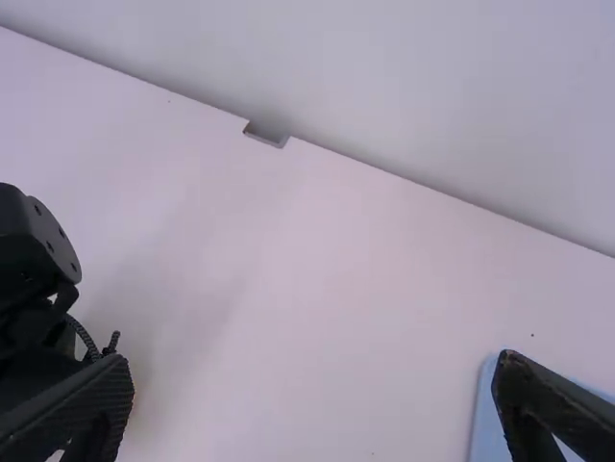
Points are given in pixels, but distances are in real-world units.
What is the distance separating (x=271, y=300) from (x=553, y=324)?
1.106ft

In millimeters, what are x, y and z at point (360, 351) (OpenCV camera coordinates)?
(56, 124, 403)

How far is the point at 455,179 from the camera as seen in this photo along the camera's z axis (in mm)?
531

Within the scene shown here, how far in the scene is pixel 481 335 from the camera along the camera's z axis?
1.407ft

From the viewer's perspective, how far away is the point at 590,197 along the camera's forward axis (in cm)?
47.2

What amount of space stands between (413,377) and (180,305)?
10.22 inches

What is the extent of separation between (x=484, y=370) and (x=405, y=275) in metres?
0.132

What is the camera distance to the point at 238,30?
1.570 ft

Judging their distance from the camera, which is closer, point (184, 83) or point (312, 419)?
point (312, 419)

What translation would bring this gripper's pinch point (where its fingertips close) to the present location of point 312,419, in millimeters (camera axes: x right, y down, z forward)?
(3, 143, 268)

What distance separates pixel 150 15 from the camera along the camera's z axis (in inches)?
20.12

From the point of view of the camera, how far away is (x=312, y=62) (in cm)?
47.4

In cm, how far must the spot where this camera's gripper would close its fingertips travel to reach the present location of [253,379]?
30.6

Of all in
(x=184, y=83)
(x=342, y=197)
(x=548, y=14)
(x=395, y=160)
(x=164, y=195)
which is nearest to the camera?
(x=548, y=14)

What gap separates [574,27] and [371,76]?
0.667ft

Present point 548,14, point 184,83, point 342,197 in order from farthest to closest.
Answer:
1. point 184,83
2. point 342,197
3. point 548,14

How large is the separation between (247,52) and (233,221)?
22.9cm

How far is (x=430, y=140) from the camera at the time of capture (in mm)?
498

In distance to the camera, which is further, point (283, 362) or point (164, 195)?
point (164, 195)

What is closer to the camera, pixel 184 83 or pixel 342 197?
pixel 342 197

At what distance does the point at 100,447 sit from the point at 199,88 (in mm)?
583

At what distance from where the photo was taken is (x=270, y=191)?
49.8cm

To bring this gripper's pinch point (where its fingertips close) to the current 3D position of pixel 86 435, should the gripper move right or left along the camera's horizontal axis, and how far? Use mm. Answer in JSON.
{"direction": "left", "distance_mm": 50}

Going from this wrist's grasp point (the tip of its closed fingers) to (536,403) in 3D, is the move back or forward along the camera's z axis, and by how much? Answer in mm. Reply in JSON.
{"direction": "back", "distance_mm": 18}

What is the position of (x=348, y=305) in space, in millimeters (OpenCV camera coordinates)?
(45, 79, 428)

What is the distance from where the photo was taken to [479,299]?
1.486 ft

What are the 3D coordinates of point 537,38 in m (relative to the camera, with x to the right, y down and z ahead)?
(0.221, -0.191, 0.360)
